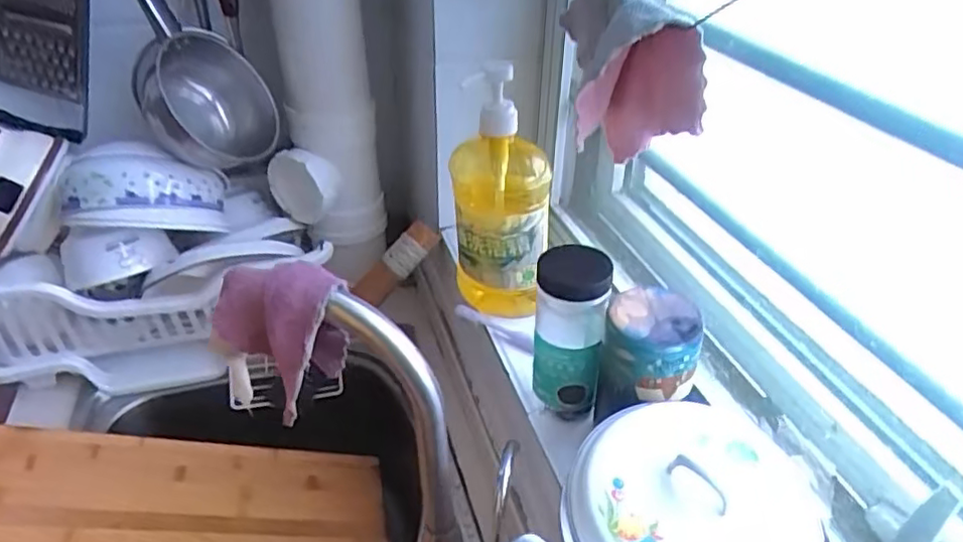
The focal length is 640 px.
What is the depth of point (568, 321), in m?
0.507
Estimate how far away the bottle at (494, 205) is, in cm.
65.1
